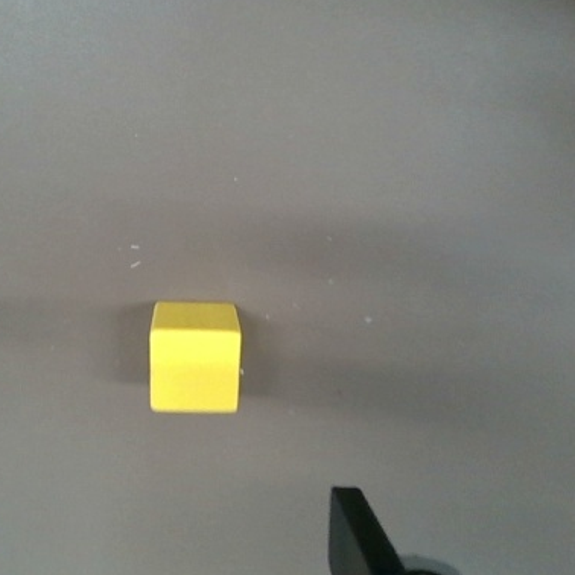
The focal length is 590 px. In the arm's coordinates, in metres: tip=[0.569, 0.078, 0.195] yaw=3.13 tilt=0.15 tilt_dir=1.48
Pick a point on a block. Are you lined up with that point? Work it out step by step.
Block: at (195, 358)
Going straight down, the gripper lands at: (184, 294)
Gap right in the picture ≈ 0.007 m
Gap up in the picture ≈ -0.023 m
Picture right, in the arm's axes = (cos(yaw), sin(yaw)) = (cos(3.13), sin(3.13)) = (-1.000, 0.012)
Picture up, in the arm's axes = (-sin(yaw), cos(yaw)) = (-0.012, -1.000)
Move = gap right × picture right + gap up × picture up = 0.007 × (-1.000, 0.012) + (-0.023) × (-0.012, -1.000) = (-0.007, 0.023) m
New position = tip + move = (0.569, 0.078) + (-0.007, 0.023) = (0.562, 0.101) m
Length of the move = √((-0.007)² + 0.023²) = 0.024 m
Lined up (within 0.02 m)? 0.024 ≥ 0.02, so no
